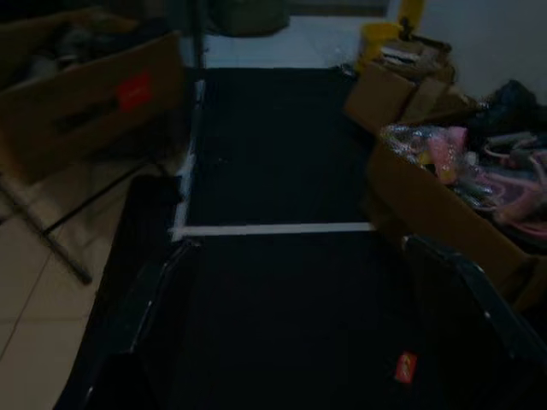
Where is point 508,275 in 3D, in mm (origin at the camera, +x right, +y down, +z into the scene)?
(499, 156, 764)

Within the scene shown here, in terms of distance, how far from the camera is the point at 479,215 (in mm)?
805

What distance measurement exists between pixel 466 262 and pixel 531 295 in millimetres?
940

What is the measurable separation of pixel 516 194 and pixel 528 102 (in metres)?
0.342

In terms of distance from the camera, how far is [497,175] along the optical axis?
0.854m

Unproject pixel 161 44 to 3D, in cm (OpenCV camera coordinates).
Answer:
(-27.1, -37.0, 82.2)

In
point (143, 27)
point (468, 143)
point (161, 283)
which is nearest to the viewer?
point (161, 283)

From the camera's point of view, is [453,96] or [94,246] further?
[453,96]

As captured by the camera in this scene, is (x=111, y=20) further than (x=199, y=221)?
No

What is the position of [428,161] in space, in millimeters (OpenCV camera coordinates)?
(389, -110, 915)

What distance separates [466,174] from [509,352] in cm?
90.1

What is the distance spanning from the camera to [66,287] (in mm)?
1003

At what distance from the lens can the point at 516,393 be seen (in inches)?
2.57

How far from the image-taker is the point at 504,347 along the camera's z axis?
2.66 inches

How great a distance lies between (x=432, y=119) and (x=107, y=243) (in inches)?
41.43

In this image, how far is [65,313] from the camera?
0.947 meters

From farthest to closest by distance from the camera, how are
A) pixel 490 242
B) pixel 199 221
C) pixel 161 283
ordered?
1. pixel 199 221
2. pixel 490 242
3. pixel 161 283

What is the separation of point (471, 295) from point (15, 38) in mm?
1105

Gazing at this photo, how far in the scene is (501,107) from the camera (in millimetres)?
1012

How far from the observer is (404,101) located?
1357 mm

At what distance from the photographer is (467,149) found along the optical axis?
0.905 metres

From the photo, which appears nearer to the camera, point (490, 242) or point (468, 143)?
point (490, 242)

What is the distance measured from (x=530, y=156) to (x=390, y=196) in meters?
0.354
